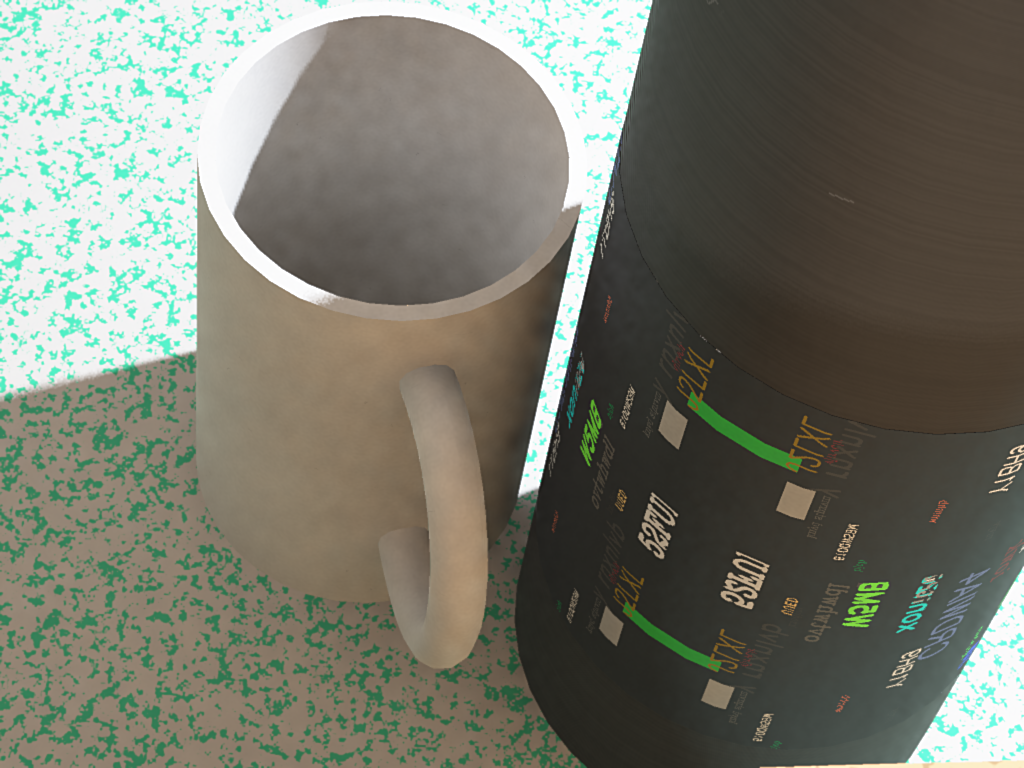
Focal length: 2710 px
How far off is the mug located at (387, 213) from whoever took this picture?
53.5 cm

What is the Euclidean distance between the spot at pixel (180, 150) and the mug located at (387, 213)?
7.6 cm

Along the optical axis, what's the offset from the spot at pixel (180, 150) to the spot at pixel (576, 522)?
-12.0 cm

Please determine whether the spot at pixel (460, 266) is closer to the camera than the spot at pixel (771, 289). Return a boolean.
false

